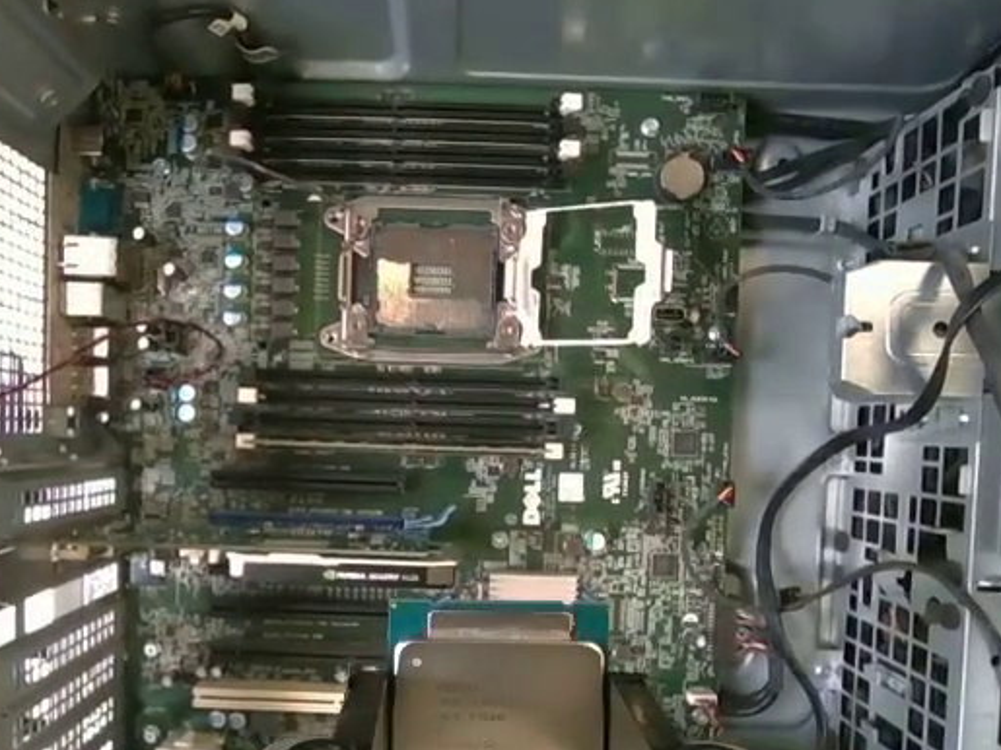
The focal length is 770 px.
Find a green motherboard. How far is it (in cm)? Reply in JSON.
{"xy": [418, 428], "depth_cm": 35.9}
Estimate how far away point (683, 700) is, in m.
0.367
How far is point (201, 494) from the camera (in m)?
0.363
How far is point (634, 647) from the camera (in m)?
0.366
